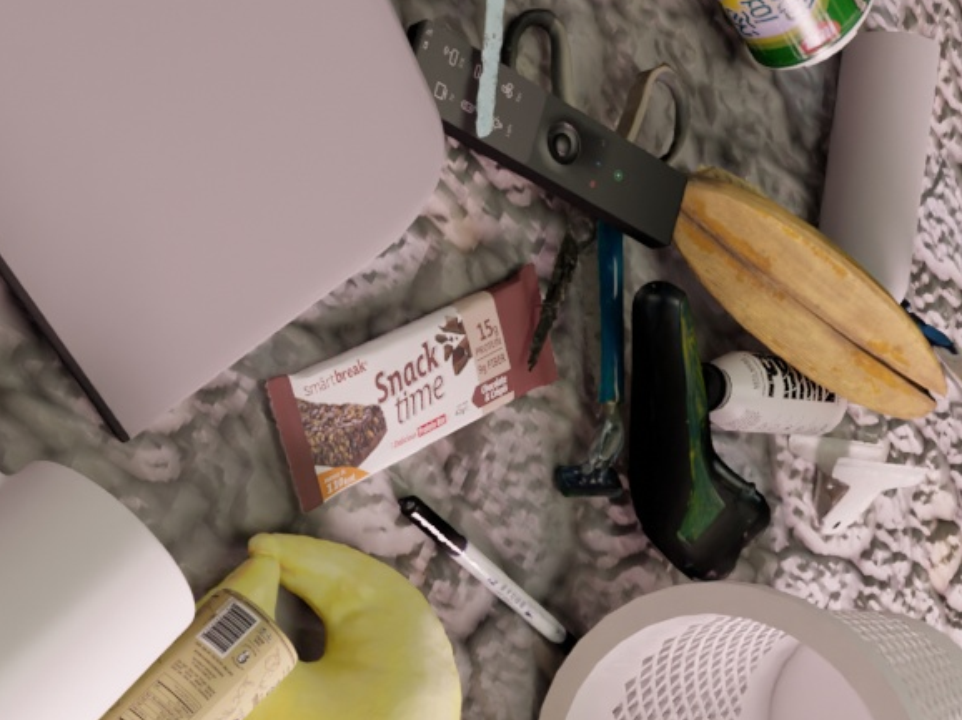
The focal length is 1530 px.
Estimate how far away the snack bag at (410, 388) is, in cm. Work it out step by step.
Edges: (286, 458), (549, 342)
Actual size parallel to the image plane ≈ 12.0 cm
Apparent size = √((549 − 286)² + (458 − 342)²) = 287 px
Distance from the camera = focal length × actual size ÷ apparent size = 1530 × 12.0 ÷ 287 = 64.0 cm
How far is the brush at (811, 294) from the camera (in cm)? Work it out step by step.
Edges: (682, 193), (934, 410)
Actual size parallel to the image plane ≈ 16.6 cm
Apparent size = √((934 − 682)² + (410 − 193)²) = 333 px
Distance from the camera = focal length × actual size ÷ apparent size = 1530 × 16.6 ÷ 333 = 76.3 cm
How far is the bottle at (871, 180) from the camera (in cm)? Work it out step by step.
Edges: (916, 34), (883, 287)
Actual size parallel to the image plane ≈ 14.0 cm
Apparent size = √((916 − 883)² + (287 − 34)²) = 255 px
Distance from the camera = focal length × actual size ÷ apparent size = 1530 × 14.0 ÷ 255 = 84.0 cm
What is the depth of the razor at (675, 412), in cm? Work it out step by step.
Edges: (631, 301), (736, 564)
Actual size parallel to the image plane ≈ 13.5 cm
Apparent size = √((736 − 631)² + (564 − 301)²) = 283 px
Distance from the camera = focal length × actual size ÷ apparent size = 1530 × 13.5 ÷ 283 = 73.0 cm
